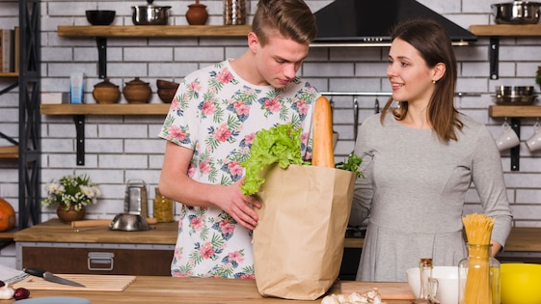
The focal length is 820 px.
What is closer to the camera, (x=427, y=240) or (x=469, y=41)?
(x=427, y=240)

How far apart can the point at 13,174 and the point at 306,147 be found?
2.90 meters

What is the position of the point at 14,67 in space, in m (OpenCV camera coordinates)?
(-1.54, -0.51, 4.93)

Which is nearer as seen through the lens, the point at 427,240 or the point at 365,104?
the point at 427,240

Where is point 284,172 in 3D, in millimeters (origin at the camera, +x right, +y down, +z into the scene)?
(37, 55, 2239)

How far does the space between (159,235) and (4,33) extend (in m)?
1.63

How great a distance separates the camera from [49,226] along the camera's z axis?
15.5ft

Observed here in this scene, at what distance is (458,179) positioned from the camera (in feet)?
9.44

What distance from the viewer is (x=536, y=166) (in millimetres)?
4848

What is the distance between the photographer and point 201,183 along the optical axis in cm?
262

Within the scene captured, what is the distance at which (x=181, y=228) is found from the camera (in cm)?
290

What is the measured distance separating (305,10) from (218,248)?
2.87ft

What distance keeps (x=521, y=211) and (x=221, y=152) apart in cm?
264

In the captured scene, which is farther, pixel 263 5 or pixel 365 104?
pixel 365 104

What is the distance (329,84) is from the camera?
492 cm

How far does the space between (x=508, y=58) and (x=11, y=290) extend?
3458 mm

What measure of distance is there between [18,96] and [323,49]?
1.88 meters

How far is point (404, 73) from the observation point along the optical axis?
2.90 m

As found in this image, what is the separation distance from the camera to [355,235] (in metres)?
4.29

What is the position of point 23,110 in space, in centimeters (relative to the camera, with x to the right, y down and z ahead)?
(-145, -24, 481)

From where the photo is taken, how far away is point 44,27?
200 inches
